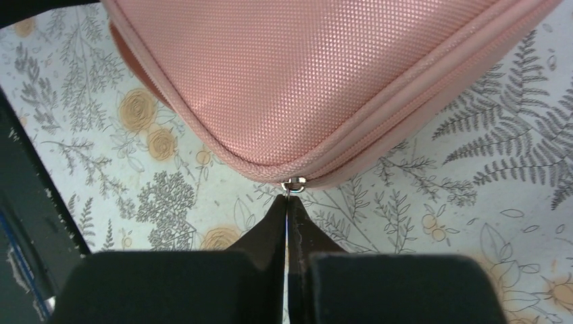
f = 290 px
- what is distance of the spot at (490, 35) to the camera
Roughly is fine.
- That's 9 centimeters.
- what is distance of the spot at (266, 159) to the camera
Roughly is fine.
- That's 12 centimeters.
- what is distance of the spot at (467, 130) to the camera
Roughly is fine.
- That's 19 centimeters.
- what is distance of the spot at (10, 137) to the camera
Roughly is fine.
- That's 29 centimeters.
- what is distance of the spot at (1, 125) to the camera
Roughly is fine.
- That's 30 centimeters.
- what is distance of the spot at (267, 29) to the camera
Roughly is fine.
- That's 11 centimeters.
